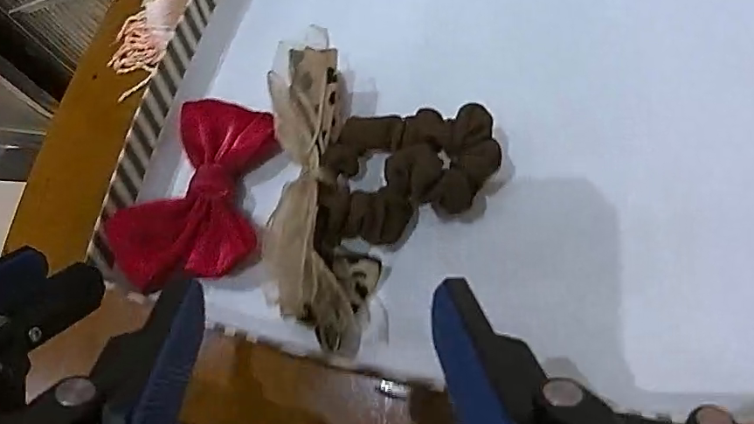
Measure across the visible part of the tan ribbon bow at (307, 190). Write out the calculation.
True span ≈ 12.1 cm
Opposite edges: (285, 78), (339, 351)
Apparent span = √((339 − 285)² + (351 − 78)²) = 278 px
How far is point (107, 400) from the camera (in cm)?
7.3
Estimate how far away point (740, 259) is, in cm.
15.8
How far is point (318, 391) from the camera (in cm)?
20.9
